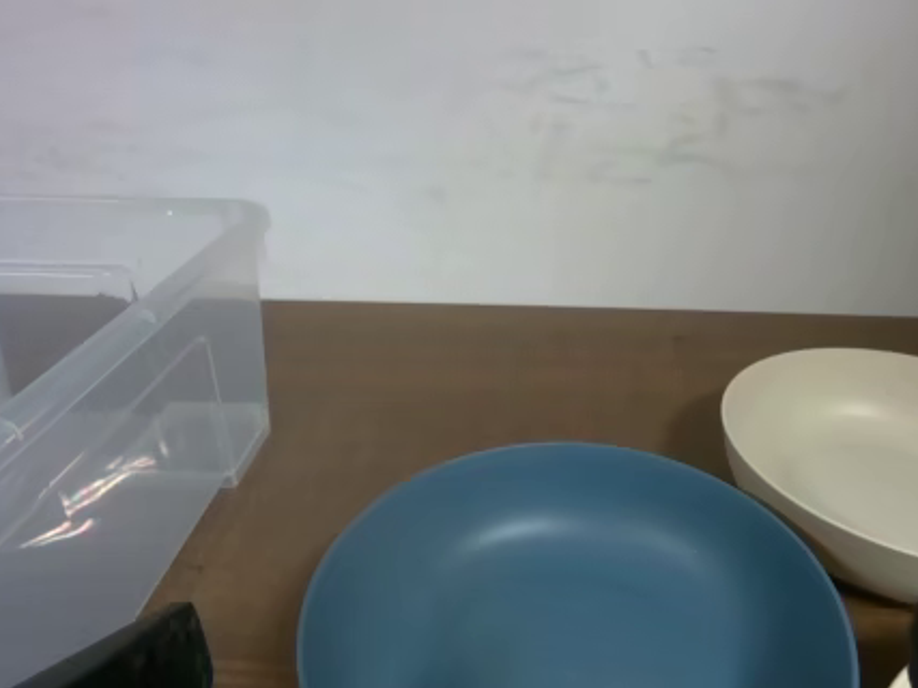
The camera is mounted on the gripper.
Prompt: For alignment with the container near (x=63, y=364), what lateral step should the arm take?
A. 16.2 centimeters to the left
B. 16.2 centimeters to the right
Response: A

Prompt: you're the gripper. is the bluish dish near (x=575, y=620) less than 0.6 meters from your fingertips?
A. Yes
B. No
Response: A

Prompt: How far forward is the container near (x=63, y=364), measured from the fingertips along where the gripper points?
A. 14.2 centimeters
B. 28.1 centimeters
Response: A

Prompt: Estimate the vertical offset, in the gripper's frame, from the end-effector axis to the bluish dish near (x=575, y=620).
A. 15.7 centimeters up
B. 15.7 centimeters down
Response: B

